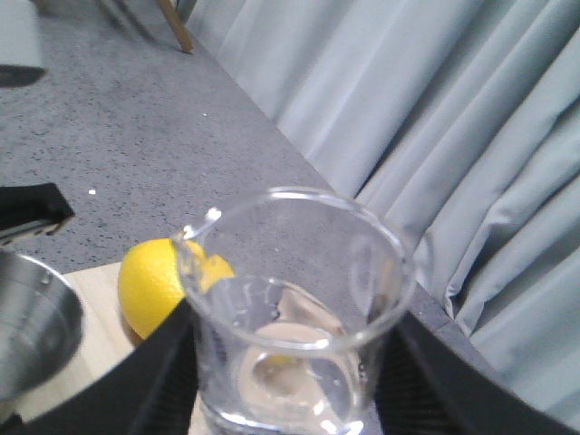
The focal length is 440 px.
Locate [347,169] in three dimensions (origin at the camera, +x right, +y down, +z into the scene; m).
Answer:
(0.079, -0.057, 0.648)

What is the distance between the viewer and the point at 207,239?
0.098m

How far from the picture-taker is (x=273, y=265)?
0.112 meters

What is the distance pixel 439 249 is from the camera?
560 mm

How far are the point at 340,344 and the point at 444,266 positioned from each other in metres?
0.510

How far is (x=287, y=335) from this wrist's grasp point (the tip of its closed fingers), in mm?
10

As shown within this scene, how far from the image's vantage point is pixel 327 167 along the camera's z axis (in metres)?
0.673

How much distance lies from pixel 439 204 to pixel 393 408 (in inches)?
19.93

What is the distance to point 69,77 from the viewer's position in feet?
1.728

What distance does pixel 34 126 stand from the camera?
1.415 ft

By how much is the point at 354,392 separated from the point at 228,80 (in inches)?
29.03

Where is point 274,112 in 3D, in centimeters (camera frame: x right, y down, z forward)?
(-3.2, -16.0, 74.3)

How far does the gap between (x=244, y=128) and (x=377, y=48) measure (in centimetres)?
21.9

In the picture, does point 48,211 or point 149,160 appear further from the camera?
point 149,160

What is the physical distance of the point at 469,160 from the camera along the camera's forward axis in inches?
21.26

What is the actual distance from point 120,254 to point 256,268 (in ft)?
0.949

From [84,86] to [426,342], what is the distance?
1.790ft

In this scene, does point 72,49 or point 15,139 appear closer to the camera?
point 15,139

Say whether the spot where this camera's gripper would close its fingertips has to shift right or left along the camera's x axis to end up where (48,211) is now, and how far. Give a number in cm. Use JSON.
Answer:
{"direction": "left", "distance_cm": 11.4}

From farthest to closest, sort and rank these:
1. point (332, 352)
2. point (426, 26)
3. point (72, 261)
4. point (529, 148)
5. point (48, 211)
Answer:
point (426, 26), point (529, 148), point (72, 261), point (48, 211), point (332, 352)

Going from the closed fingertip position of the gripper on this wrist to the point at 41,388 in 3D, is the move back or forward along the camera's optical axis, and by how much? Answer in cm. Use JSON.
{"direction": "forward", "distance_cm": 12.7}

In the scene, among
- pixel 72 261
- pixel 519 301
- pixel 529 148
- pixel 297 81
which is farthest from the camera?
pixel 297 81

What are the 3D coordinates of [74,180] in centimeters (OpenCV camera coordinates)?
(-19.8, -2.5, 40.4)

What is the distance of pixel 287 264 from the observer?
0.369 feet

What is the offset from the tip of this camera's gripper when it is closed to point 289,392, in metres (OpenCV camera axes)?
(-0.002, 0.008, -0.021)

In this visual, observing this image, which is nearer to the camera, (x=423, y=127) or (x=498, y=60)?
(x=498, y=60)

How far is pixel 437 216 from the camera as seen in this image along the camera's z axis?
1.894 ft
